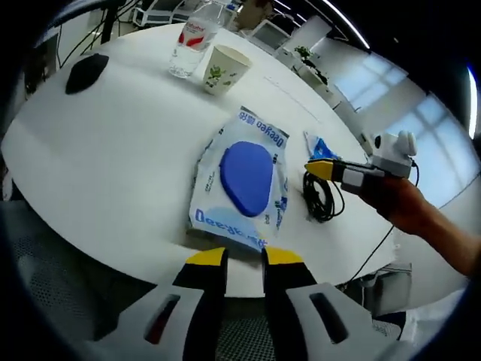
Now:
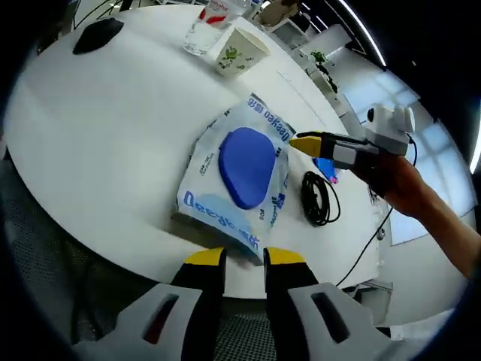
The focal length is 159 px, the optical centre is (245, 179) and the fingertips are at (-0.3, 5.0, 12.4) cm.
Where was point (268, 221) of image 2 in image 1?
[274, 224]
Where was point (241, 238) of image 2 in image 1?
[250, 243]
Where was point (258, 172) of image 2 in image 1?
[258, 181]
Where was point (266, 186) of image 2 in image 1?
[268, 193]
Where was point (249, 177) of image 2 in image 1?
[251, 187]
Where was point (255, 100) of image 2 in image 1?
[246, 113]
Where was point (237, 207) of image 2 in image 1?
[243, 215]
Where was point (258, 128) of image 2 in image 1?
[253, 140]
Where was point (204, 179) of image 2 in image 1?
[210, 196]
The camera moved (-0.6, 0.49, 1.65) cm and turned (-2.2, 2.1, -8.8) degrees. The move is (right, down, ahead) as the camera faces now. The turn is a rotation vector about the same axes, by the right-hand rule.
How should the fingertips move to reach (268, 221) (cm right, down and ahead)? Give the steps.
Match in image 1: (274, 224)
Lens distortion: small
With the camera's turn undone = (274, 224) rotated by (2.2, -2.1, 8.8) degrees = (261, 221)
Shift in x = 261 - 268 = -7 px, too small to triangulate
Depth by eye ≈ 17.3 cm
Right of the camera ≈ 2.6 cm
Down from the camera ≈ 4.7 cm
From the fingertips = (right, down, depth) - fingertips = (2.6, 4.7, 17.3) - (-0.3, 5.0, 12.4) = (2.9, -0.3, 4.9) cm
If I closed now, would that point be between the fingertips? no
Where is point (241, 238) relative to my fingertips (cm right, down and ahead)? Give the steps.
Match in image 1: (250, 243)
Lens distortion: small
With the camera's turn undone = (250, 243) rotated by (2.2, -2.1, 8.8) degrees = (235, 236)
Shift in x = 235 - 241 = -6 px, too small to triangulate
Depth by eye ≈ 12.4 cm
Right of the camera ≈ -0.3 cm
Down from the camera ≈ 4.9 cm
From the fingertips = (right, down, depth) - fingertips = (-0.3, 4.9, 12.4) - (-0.3, 5.0, 12.4) = (0.0, -0.1, 0.0) cm
If I closed now, would that point be between the fingertips? yes
